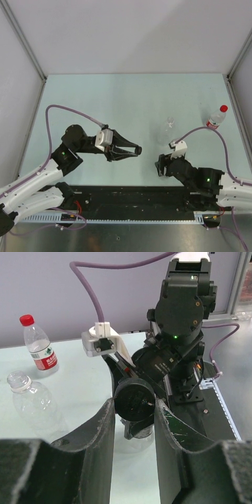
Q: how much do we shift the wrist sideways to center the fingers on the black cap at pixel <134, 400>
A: 0.1 cm left.
